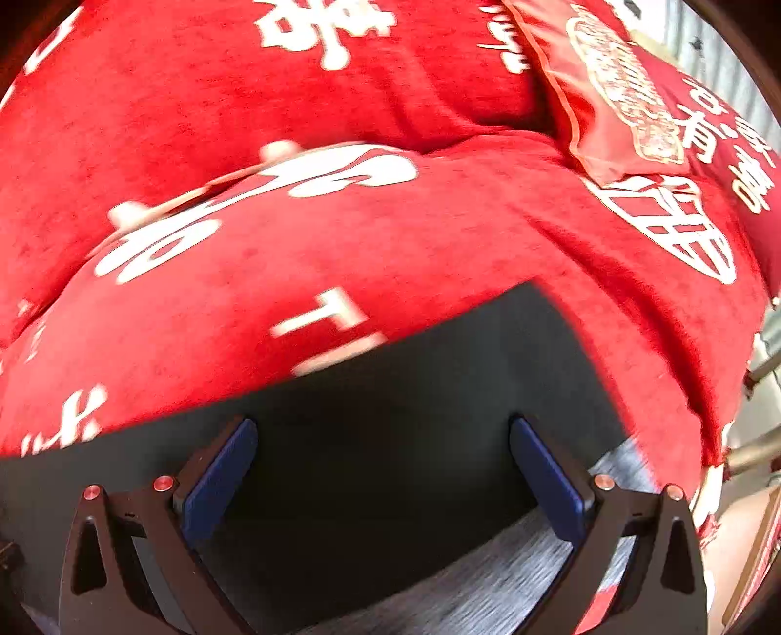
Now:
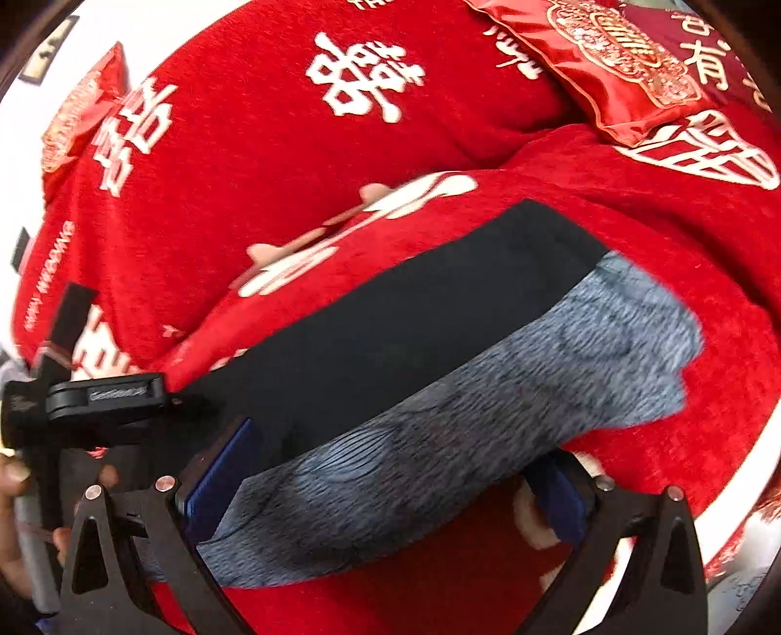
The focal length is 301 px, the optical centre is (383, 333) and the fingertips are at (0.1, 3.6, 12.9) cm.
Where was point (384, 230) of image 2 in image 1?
[287, 214]
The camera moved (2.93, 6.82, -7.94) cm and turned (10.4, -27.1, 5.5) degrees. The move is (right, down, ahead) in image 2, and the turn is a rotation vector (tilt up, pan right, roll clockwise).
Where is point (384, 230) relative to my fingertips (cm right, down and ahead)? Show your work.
Match in image 1: (287, 214)
Lens distortion: small
Corrected for the turn = (287, 214) rotated by (-10.4, 27.1, -5.5) degrees = (427, 280)
Parallax in y = 280 − 230 = 50 px
Pixels from centre = 280 − 333 = -53 px
Depth = (focal length × move down − pixels from centre × move ahead) ÷ parallax = (301 × 6.82 − (-53) × (-7.94)) ÷ 50 = (2052.82 − 420.82) ÷ 50 = 1632 ÷ 50 = 32.6 cm
Right of the camera ≈ 0.2 cm
Down from the camera ≈ -11.6 cm
From the fingertips = (right, down, depth) − fingertips = (0.2, -11.6, 32.6) − (0.1, 3.6, 12.9) = (0.1, -15.2, 19.7) cm
Between the fingers? no
